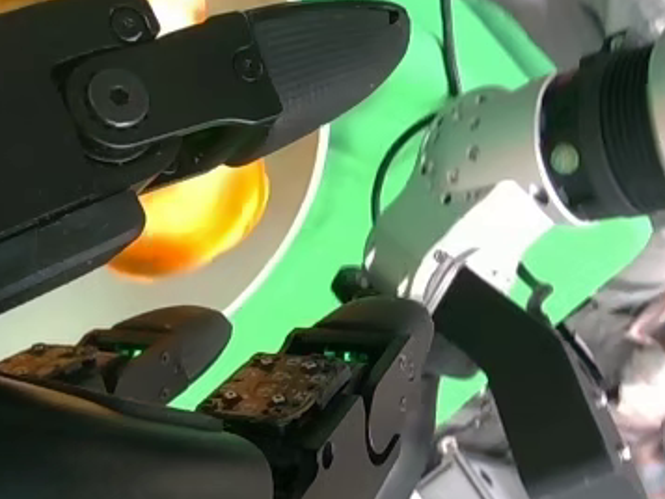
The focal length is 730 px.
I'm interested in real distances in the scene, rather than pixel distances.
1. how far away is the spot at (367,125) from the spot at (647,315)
0.800 metres.
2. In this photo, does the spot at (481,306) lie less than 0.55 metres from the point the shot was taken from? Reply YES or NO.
YES.
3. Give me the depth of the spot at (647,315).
1.043 metres.
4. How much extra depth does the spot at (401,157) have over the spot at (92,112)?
0.333 metres.
